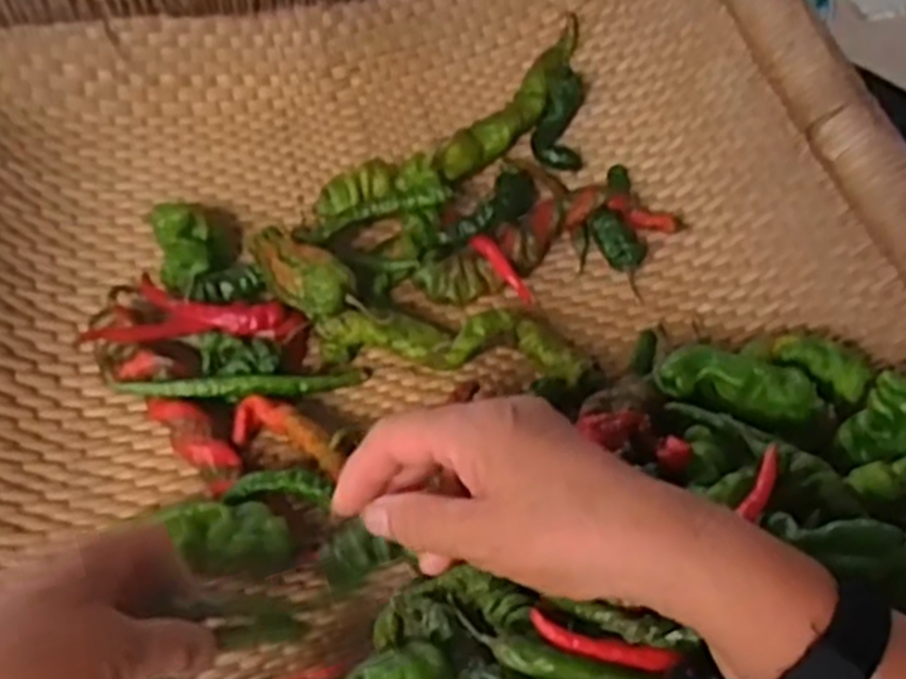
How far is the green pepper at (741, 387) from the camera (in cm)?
51.0
